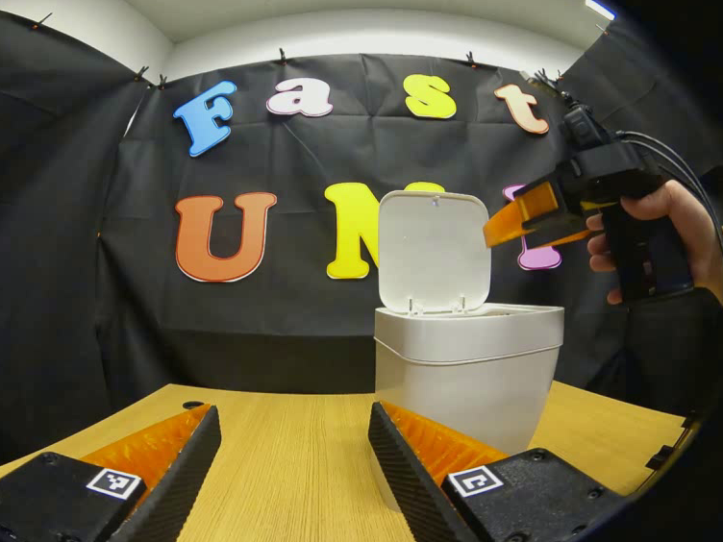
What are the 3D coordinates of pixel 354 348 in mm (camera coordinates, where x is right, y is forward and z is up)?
(-14, 785, -230)

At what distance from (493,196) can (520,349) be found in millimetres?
724

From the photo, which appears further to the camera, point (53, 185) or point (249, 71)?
point (249, 71)

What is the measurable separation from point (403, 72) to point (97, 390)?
1.573 meters

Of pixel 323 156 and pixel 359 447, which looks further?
pixel 323 156

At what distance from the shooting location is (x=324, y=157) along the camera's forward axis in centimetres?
84.5

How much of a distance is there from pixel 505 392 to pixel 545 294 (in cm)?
68.8

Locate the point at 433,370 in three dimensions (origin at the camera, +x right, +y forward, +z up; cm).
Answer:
(6.8, 25.9, -9.9)

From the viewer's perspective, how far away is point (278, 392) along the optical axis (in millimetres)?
746

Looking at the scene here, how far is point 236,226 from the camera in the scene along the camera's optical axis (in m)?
0.790

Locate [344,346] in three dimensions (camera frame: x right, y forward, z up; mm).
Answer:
(-39, 782, -223)

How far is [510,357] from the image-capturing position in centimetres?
27.0

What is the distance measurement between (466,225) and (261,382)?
0.664m

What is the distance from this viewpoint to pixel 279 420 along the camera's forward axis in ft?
1.834

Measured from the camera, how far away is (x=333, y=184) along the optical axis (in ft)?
2.741

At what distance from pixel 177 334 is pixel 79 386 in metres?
0.364

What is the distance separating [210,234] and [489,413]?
80.1 centimetres

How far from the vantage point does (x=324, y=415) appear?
0.609m

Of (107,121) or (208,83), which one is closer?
(107,121)

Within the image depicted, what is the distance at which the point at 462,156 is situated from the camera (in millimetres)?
880

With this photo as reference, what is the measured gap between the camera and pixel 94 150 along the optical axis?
0.593 metres

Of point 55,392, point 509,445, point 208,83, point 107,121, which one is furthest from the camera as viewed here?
point 208,83

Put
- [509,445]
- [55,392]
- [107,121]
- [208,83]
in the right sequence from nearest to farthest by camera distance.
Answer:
[509,445] < [55,392] < [107,121] < [208,83]
